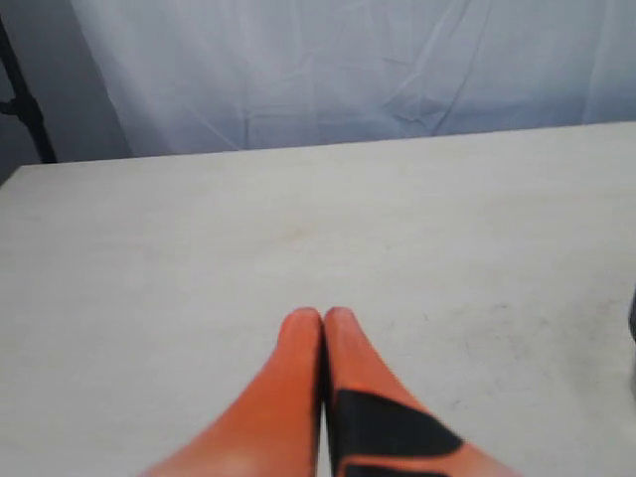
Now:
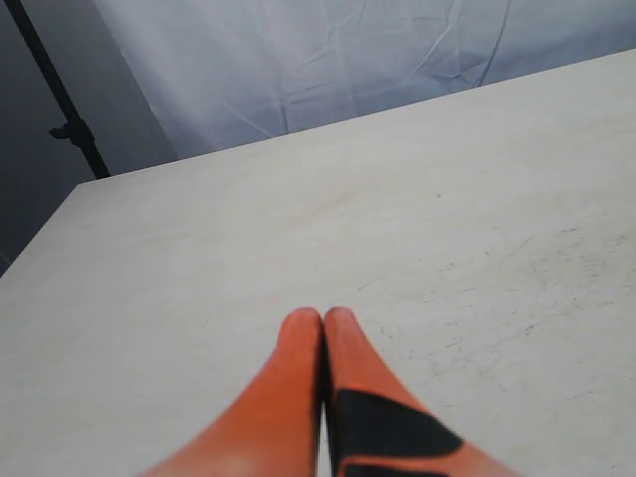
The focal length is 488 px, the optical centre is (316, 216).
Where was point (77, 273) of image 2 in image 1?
[11, 273]
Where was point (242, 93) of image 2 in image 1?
[208, 100]
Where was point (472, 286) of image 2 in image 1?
[410, 352]
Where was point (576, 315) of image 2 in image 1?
[497, 396]
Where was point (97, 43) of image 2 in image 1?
[60, 22]
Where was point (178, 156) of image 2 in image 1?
[133, 151]
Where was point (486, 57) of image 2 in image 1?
[445, 106]
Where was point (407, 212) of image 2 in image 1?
[358, 261]
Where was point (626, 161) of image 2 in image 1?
[556, 244]
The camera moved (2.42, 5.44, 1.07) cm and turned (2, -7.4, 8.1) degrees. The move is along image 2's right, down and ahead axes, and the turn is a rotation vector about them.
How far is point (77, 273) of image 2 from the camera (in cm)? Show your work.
In image 1: (11, 273)
Lens distortion: small
Corrected for the turn = (11, 273) rotated by (-2, 7.4, -8.1) degrees = (102, 322)
Disparity in y = 322 - 273 = 49 px
Pixels from centre = 322 - 216 = 106 px
Depth = (focal length * move down - pixels from centre * move ahead) / disparity = (488 * 5.44 - 106 * 1.07) / 49 = (2654.72 - 113.42) / 49 = 2541.3 / 49 = 51.9 cm
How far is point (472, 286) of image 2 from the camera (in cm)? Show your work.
In image 1: (410, 352)
Lens distortion: small
Corrected for the turn = (410, 352) rotated by (-2, 7.4, -8.1) degrees = (499, 356)
Disparity in y = 356 - 286 = 70 px
Pixels from centre = 356 - 216 = 140 px
Depth = (focal length * move down - pixels from centre * move ahead) / disparity = (488 * 5.44 - 140 * 1.07) / 70 = (2654.72 - 149.8) / 70 = 2504.92 / 70 = 35.8 cm
